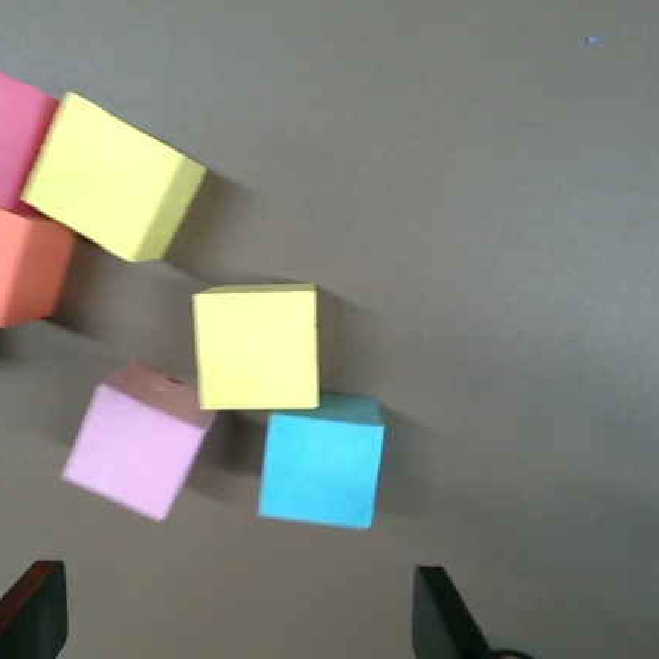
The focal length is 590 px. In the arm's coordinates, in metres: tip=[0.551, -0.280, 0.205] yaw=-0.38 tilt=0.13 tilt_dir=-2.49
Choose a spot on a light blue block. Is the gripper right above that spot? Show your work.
Light blue block: at (322, 461)
Going straight down, the gripper lands at: (276, 433)
Gap right in the picture ~ 0.023 m
Gap up in the picture ~ -0.015 m
Picture right, in the arm's axes = (cos(yaw), sin(yaw)) = (cos(-0.38), sin(-0.38)) = (0.929, -0.371)
Picture up, in the arm's axes = (-sin(yaw), cos(yaw)) = (0.371, 0.929)
Move = gap right * picture right + gap up * picture up = 0.023 * (0.929, -0.371) + (-0.015) * (0.371, 0.929) = (0.016, -0.022) m
New position = tip + move = (0.551, -0.280) + (0.016, -0.022) = (0.567, -0.302) m
Length of the move = sqrt(0.016**2 + (-0.022)**2) = 0.027 m
Lined up (within 0.02 m)? 0.027 >= 0.02, so no
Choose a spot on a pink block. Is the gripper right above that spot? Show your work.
Pink block: at (145, 426)
Going straight down, the gripper lands at: (276, 433)
Gap right in the picture ~ -0.070 m
Gap up in the picture ~ 0.005 m
Picture right, in the arm's axes = (cos(yaw), sin(yaw)) = (cos(-0.38), sin(-0.38)) = (0.929, -0.371)
Picture up, in the arm's axes = (-sin(yaw), cos(yaw)) = (0.371, 0.929)
Move = gap right * picture right + gap up * picture up = -0.070 * (0.929, -0.371) + 0.005 * (0.371, 0.929) = (-0.063, 0.031) m
New position = tip + move = (0.551, -0.280) + (-0.063, 0.031) = (0.488, -0.249) m
Length of the move = sqrt((-0.063)**2 + 0.031**2) = 0.070 m
Lined up (within 0.02 m)? 0.070 >= 0.02, so no
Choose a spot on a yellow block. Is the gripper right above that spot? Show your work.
Yellow block: at (106, 179)
Going straight down, the gripper lands at: (276, 433)
Gap right in the picture ~ -0.081 m
Gap up in the picture ~ 0.132 m
Picture right, in the arm's axes = (cos(yaw), sin(yaw)) = (cos(-0.38), sin(-0.38)) = (0.929, -0.371)
Picture up, in the arm's axes = (-sin(yaw), cos(yaw)) = (0.371, 0.929)
Move = gap right * picture right + gap up * picture up = -0.081 * (0.929, -0.371) + 0.132 * (0.371, 0.929) = (-0.026, 0.153) m
New position = tip + move = (0.551, -0.280) + (-0.026, 0.153) = (0.525, -0.127) m
Length of the move = sqrt((-0.026)**2 + 0.153**2) = 0.155 m
Lined up (within 0.02 m)? 0.155 >= 0.02, so no
